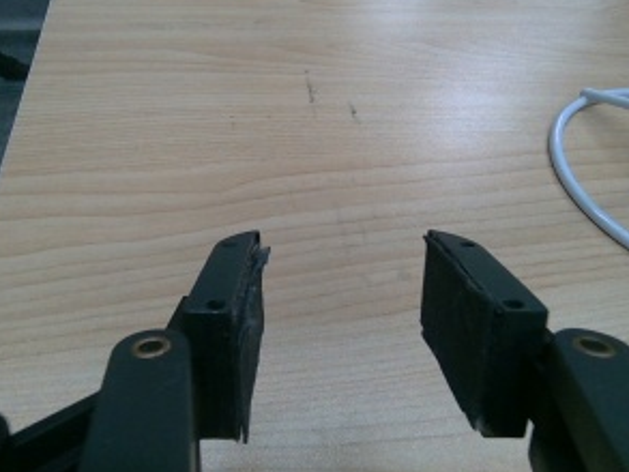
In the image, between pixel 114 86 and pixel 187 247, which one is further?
pixel 114 86

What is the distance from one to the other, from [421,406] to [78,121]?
19.8cm

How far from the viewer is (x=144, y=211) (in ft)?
0.63

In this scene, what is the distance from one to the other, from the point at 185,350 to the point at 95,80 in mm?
220

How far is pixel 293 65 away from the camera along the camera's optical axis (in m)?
0.26

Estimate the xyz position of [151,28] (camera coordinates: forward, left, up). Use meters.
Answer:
(0.273, 0.097, 0.123)

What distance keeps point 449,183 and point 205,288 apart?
0.17m

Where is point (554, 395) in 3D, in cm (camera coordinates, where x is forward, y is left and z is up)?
(6.8, -3.5, -2.3)

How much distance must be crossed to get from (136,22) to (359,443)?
10.36 inches

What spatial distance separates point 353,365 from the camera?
0.16m

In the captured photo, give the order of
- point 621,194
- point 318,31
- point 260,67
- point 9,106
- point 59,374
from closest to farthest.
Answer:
point 59,374, point 621,194, point 260,67, point 318,31, point 9,106

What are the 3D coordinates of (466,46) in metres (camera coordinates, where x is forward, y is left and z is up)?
(0.293, -0.094, 0.118)

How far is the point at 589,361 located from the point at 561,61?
28.4 centimetres

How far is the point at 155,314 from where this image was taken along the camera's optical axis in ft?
0.54

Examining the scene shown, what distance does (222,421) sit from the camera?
77 mm

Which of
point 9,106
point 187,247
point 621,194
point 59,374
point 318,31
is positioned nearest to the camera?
point 59,374

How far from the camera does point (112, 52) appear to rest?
256 millimetres

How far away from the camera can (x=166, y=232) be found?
0.19 meters

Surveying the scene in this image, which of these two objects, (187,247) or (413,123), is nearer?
(187,247)

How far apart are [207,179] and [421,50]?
6.44 inches

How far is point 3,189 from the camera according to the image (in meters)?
0.19

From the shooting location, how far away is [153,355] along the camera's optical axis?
0.07m
